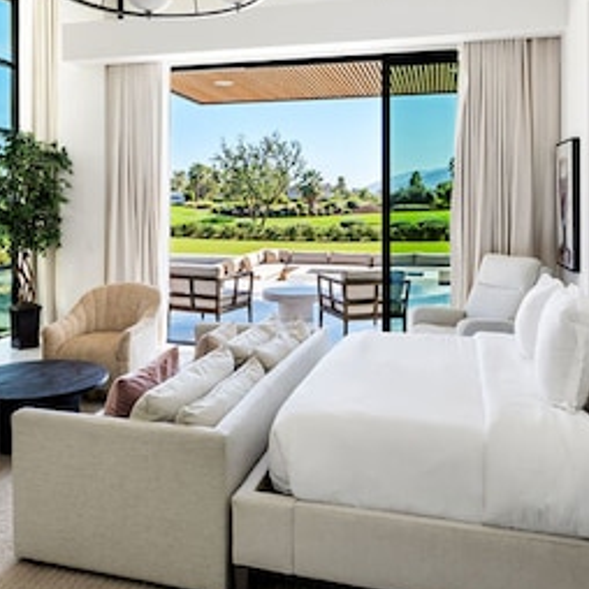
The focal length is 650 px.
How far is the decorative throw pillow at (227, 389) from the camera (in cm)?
247.7
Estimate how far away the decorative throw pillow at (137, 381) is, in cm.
256.3
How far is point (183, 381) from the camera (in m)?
2.475
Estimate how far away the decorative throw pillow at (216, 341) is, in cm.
343.2
